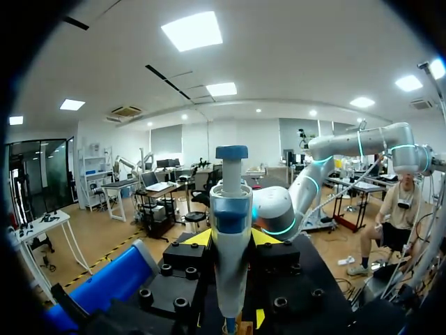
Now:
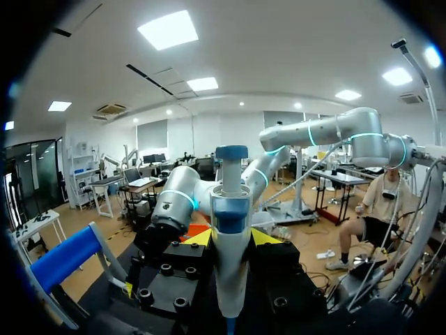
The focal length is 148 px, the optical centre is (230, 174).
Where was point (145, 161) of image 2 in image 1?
[158, 166]
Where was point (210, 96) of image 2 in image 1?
[227, 102]
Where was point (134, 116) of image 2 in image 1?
[148, 120]
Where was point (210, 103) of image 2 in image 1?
[227, 109]
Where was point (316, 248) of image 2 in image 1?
[336, 255]
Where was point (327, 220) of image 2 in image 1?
[345, 227]
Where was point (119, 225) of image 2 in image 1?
[132, 229]
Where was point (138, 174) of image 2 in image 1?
[155, 179]
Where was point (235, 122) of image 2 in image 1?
[250, 129]
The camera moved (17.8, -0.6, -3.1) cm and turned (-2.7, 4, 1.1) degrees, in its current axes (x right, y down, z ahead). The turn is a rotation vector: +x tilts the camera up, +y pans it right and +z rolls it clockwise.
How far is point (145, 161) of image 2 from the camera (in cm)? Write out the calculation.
Same point in image 1: (158, 166)
Lens distortion: too large to triangulate
Depth by eye ≈ 547.5 cm
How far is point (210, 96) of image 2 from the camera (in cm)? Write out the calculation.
Same point in image 1: (227, 102)
Lens distortion: too large to triangulate
Depth by eye ≈ 344.3 cm
